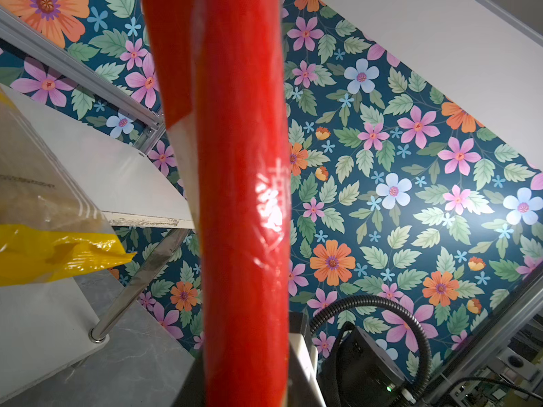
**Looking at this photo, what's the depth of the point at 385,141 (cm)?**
Maybe 65.2 centimetres.

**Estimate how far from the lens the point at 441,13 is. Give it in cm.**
Close to 65.5 centimetres.

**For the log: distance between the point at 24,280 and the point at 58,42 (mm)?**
432 millimetres or so.

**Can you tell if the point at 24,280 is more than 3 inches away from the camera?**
Yep.

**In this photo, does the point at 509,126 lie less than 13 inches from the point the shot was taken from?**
Nope.

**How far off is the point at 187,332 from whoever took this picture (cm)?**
It's about 70.4 centimetres away.

